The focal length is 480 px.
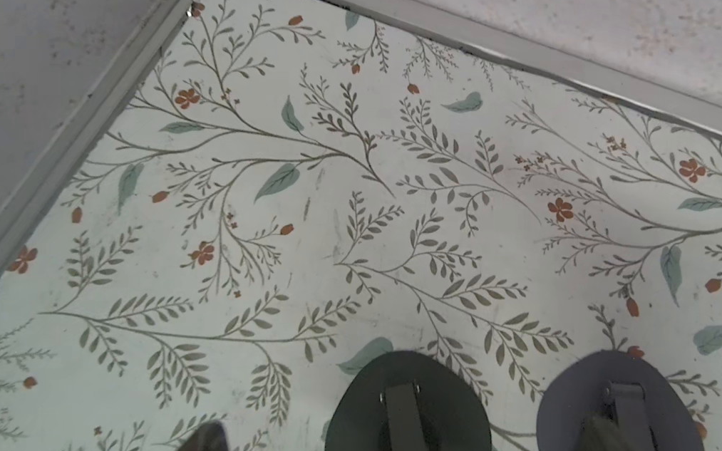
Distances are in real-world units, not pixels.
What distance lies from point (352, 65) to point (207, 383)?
0.685ft

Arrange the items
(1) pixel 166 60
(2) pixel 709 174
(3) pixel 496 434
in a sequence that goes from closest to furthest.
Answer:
(3) pixel 496 434, (2) pixel 709 174, (1) pixel 166 60

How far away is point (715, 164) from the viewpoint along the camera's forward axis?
29.0 centimetres

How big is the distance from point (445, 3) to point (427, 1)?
1.6cm

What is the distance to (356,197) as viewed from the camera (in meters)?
0.305

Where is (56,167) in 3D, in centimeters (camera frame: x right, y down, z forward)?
(-20.9, -4.0, 35.3)

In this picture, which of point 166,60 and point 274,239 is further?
point 166,60

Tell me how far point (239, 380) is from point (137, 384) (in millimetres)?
55

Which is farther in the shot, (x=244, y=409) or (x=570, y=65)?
(x=570, y=65)

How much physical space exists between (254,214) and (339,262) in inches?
2.40

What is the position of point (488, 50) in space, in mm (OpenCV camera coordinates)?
(93, -120, 333)

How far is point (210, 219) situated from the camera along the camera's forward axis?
1.012ft

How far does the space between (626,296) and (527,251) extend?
0.200 ft

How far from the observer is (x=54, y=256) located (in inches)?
12.18

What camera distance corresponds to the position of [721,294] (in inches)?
10.47

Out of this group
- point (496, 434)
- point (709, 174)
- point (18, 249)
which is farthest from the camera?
point (18, 249)

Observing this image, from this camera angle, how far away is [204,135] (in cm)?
32.8

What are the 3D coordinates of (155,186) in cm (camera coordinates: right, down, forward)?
(-12.9, -2.5, 31.8)

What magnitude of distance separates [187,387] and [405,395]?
118 mm

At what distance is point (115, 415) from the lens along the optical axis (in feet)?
0.913

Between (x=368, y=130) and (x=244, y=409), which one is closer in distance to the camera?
(x=244, y=409)

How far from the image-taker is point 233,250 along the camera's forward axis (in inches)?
11.85

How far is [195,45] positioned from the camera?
1.151ft
